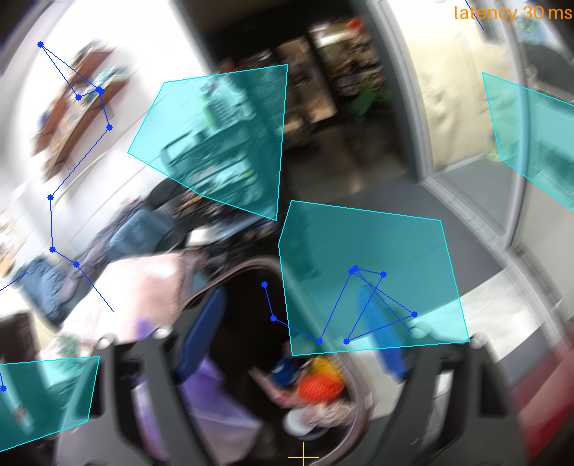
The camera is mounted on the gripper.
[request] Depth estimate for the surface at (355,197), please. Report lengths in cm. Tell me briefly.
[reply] That's 159.5 centimetres.
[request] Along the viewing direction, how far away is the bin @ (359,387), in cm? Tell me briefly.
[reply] 15.0 centimetres, roughly.
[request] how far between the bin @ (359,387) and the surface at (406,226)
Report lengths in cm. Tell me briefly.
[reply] Estimated: 116.2 centimetres.
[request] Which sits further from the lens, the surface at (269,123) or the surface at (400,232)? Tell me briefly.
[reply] My answer is the surface at (269,123).
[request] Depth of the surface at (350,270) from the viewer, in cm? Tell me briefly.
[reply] Approximately 108.2 centimetres.
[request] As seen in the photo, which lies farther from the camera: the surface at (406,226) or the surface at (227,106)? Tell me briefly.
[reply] Farther: the surface at (406,226)
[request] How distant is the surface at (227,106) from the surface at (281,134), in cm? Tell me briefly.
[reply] Roughly 263.1 centimetres in a straight line.
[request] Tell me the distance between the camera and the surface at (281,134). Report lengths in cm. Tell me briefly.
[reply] 311.7 centimetres, roughly.
